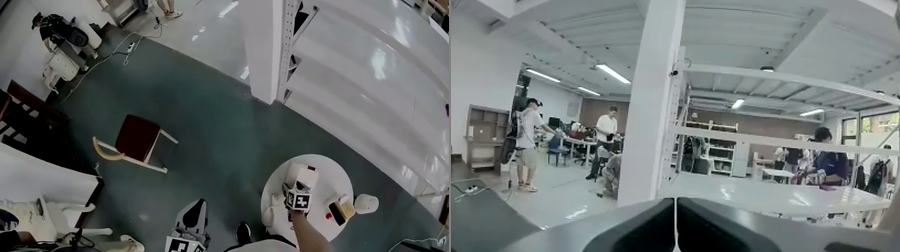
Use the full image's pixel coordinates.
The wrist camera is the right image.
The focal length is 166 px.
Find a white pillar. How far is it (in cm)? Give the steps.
Location: (652, 94)
Opposite edges: (633, 86), (669, 91)
Size in the image = sqrt((669 - 633)^2 + (91 - 86)^2) = 36 px
Real size: about 23.3 cm
Distance = focal length * real size / size in the image = 166 * 23.3 / 36 = 107.4 cm
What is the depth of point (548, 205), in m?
2.073
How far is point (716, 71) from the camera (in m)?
1.054
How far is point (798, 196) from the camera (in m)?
1.030
